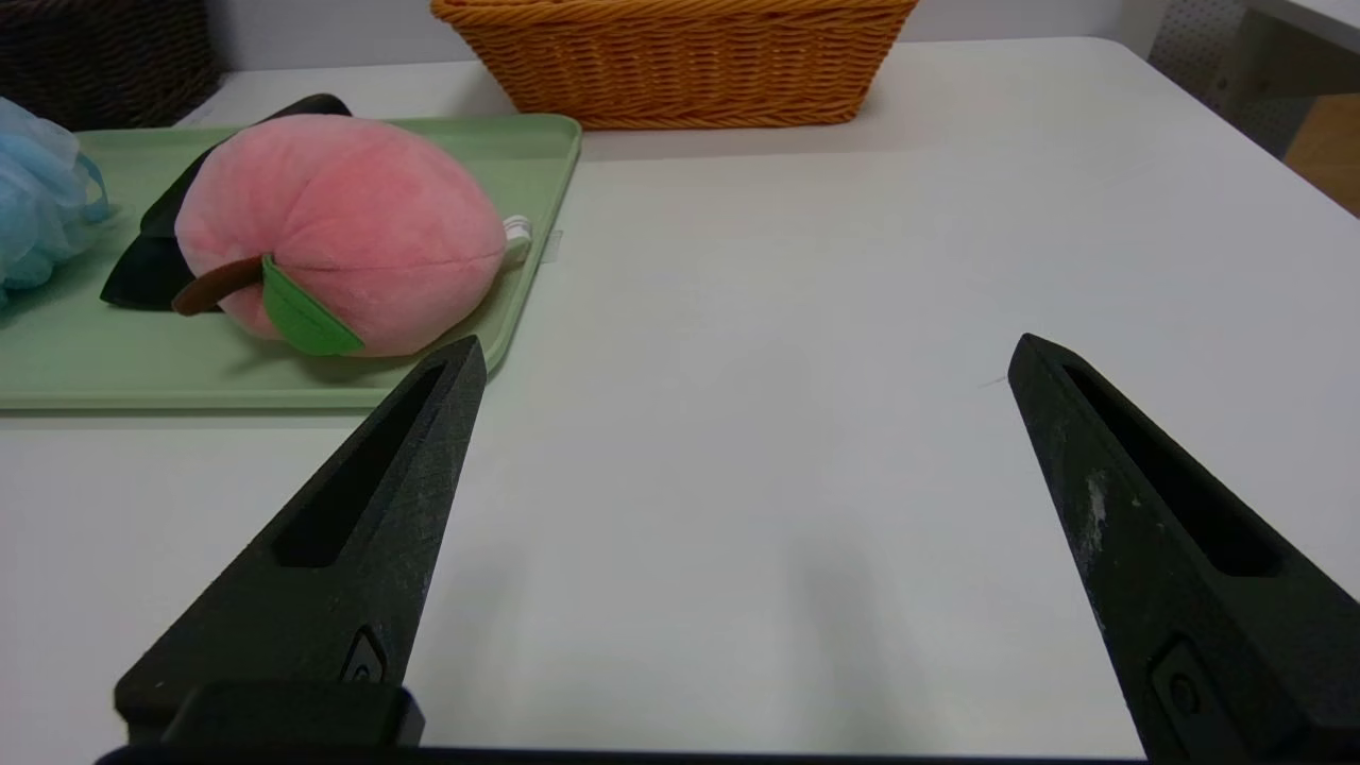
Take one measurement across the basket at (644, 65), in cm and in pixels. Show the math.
Real size ≈ 23.7 cm
Opposite edges: (485, 64), (880, 64)
Size in the image = 880 − 485 = 395 px
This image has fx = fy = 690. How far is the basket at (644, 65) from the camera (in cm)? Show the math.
Distance from the camera = focal length × real size / size in the image = 690 × 23.7 / 395 = 41.4 cm
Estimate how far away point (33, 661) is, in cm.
19.9
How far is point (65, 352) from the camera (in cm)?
30.4
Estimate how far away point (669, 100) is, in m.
0.43
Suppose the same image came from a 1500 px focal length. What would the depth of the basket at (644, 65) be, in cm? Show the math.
Distance from the camera = focal length × real size / size in the image = 1500 × 23.7 / 395 = 90.0 cm
